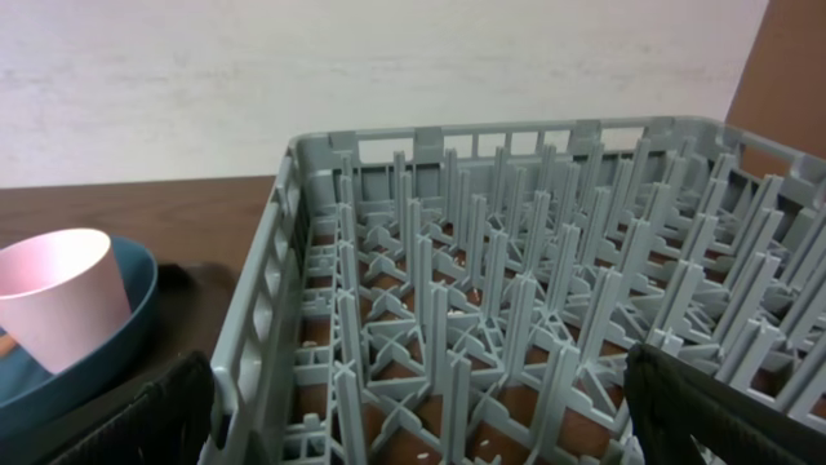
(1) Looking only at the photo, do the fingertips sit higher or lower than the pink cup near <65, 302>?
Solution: lower
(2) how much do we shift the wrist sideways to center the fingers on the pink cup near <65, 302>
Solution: 8.3 inches to the left
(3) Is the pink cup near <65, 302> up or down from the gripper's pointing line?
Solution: down
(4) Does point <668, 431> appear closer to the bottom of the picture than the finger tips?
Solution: yes
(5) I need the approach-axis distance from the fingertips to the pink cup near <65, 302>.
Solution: 5.4 inches
